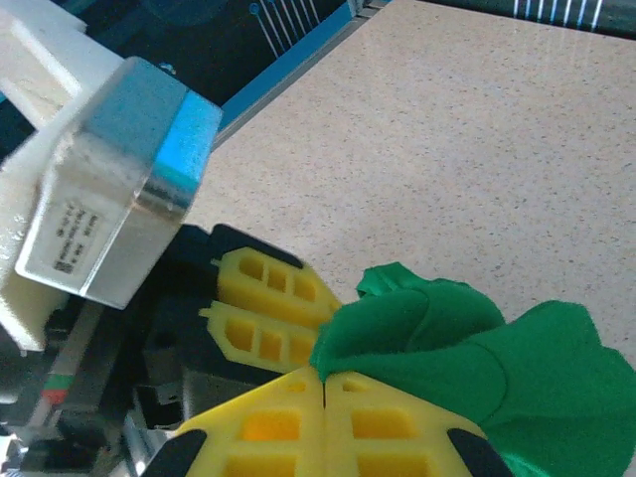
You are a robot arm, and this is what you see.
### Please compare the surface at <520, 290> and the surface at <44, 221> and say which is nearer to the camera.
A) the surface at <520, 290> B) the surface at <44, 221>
B)

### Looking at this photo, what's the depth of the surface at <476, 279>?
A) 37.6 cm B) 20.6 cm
A)

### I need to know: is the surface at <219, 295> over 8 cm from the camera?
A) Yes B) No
A)

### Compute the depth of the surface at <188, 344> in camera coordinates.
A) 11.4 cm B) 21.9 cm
A)

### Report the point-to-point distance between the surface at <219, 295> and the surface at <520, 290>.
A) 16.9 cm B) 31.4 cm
B)

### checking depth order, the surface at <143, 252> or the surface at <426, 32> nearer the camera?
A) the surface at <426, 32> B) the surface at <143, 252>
B)

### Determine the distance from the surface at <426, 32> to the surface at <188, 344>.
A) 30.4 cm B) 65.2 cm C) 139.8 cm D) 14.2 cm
B)

